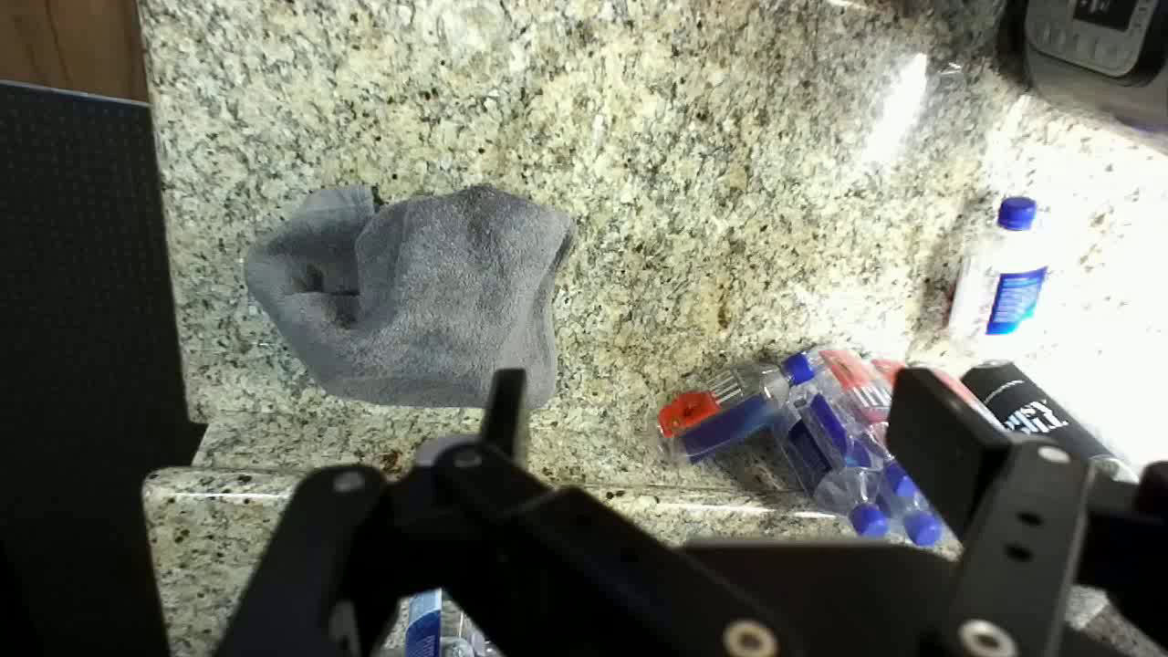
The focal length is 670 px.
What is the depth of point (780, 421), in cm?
73.0
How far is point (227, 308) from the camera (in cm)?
60.0
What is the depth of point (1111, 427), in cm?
90.3
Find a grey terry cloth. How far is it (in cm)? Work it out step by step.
Pixel: (403, 290)
Edge pixels: (255, 296), (549, 296)
Span in pixels = 549 - 255 = 294 px
Physical span ≈ 22.5 cm
Depth = focal length × physical span / span in pixels = 670 × 22.5 / 294 = 51.3 cm
